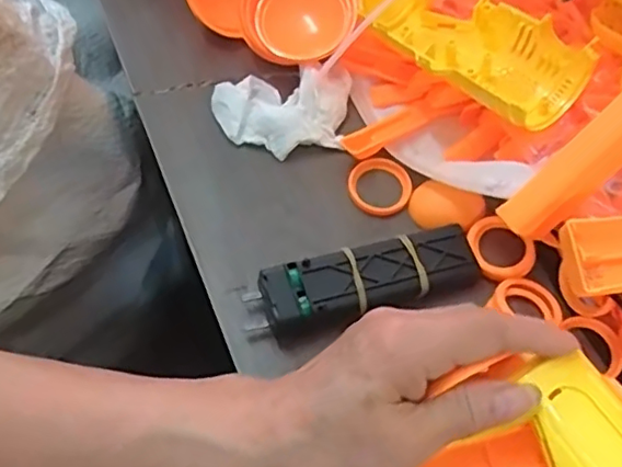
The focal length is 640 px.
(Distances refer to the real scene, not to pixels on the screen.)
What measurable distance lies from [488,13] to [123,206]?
0.839 ft

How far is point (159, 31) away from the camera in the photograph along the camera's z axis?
0.43 meters

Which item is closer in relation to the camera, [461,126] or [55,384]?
[55,384]

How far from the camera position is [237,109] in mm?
366

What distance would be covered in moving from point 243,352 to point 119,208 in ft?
0.49

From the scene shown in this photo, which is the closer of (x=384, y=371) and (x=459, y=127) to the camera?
(x=384, y=371)

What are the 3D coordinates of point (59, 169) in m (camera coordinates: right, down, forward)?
(-0.151, -0.038, 0.384)

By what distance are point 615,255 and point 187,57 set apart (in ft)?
0.94

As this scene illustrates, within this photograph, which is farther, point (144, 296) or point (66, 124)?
point (144, 296)

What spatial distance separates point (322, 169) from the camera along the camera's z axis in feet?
1.21

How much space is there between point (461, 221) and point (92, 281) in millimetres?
262

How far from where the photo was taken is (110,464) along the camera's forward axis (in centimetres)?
24.4

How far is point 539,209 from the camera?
0.30m

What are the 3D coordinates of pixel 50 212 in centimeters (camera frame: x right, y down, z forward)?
(-16.0, -1.3, 39.3)

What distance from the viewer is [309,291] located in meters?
0.31

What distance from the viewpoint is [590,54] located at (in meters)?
0.33

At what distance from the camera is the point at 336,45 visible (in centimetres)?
37.1

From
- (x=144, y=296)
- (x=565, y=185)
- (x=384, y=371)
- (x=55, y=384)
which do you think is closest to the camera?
(x=384, y=371)

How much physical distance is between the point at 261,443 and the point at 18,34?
0.23m

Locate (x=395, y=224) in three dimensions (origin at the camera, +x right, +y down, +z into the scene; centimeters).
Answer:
(4.7, -0.5, 35.3)

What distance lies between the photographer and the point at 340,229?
34.5cm

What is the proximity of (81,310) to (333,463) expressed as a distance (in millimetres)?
295

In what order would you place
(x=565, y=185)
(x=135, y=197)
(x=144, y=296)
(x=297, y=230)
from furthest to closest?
1. (x=144, y=296)
2. (x=135, y=197)
3. (x=297, y=230)
4. (x=565, y=185)
